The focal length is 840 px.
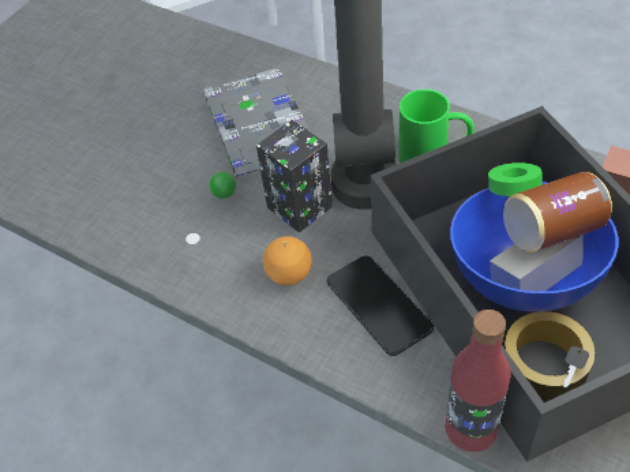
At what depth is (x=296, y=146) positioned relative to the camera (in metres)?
1.116

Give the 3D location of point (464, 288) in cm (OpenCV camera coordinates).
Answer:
(19.7, 6.9, 111.2)

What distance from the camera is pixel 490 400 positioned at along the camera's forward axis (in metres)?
0.874

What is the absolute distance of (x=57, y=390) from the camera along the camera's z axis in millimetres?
1835

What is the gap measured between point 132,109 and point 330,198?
0.404 meters

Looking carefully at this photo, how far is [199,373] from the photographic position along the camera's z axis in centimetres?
183.9

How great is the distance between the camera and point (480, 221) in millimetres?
1121

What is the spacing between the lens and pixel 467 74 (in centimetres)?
238.1

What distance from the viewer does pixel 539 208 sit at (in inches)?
39.05

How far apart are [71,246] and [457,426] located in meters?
0.614

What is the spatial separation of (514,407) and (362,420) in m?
0.844

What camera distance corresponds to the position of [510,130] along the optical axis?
113.9 centimetres

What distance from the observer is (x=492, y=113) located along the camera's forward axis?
2.275 meters

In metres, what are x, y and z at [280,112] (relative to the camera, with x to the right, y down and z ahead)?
(-0.055, -0.195, 1.321)

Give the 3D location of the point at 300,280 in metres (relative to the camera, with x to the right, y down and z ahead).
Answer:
(-0.019, 0.059, 1.118)
